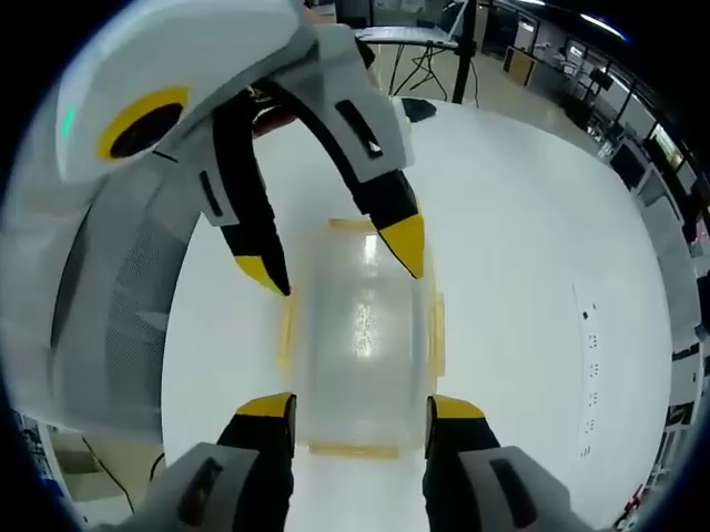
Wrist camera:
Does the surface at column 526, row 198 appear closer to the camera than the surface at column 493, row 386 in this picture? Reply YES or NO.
NO
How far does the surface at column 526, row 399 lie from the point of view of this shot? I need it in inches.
Approx. 7.3 in
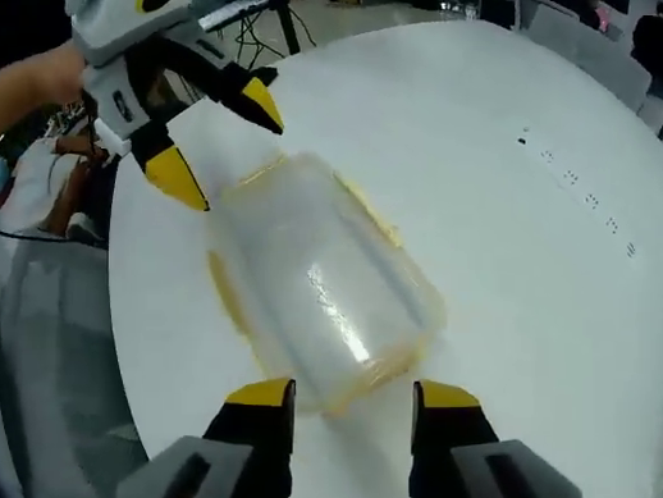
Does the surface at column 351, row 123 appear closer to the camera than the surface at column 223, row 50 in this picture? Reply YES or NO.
NO
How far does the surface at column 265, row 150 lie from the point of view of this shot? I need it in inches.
Approx. 13.4 in
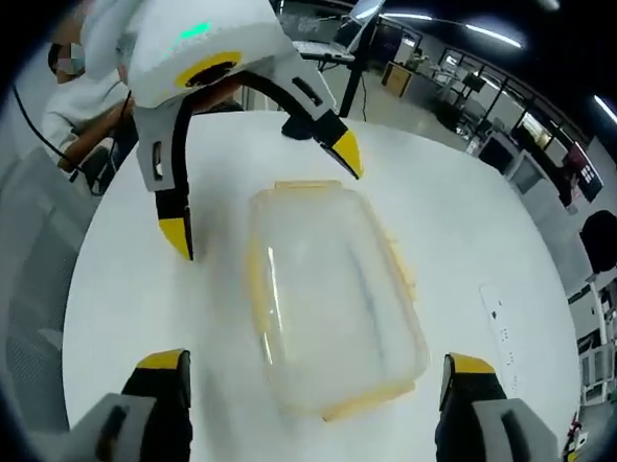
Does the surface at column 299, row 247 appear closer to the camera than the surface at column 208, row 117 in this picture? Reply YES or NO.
YES
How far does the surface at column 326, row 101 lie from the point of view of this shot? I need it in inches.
Approx. 5.3 in
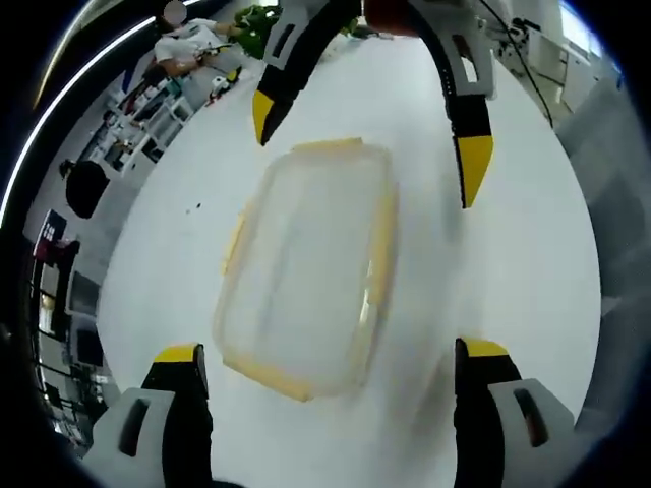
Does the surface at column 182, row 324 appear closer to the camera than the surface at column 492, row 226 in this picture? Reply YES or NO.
NO
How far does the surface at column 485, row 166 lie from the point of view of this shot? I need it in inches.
Approx. 3.6 in
